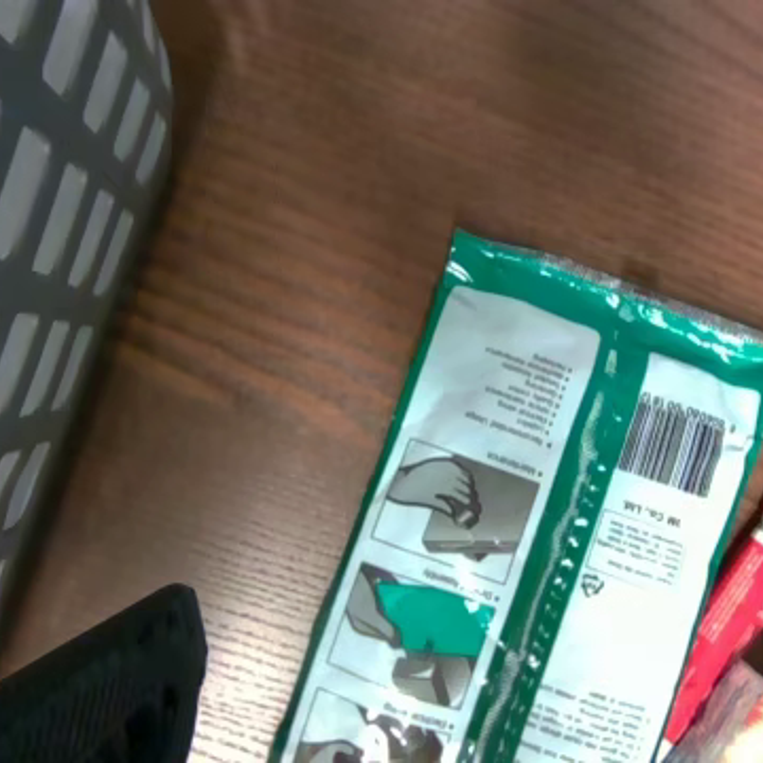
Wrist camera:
Determine the vertical component, in the gripper camera image, of the green packet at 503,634's offset from the gripper's pointing line. A rough figure will do. Answer: down 5 inches
In which direction and by how much should the end effector translate sideways to align with the barcode at 672,452? A rough figure will do. Answer: right 3 inches
How much more forward travel do the fingers need to be level with the barcode at 672,452? A rough figure will do. Answer: 6 inches
What distance separates the green packet from the camera? A rough figure will do. Answer: 10 inches
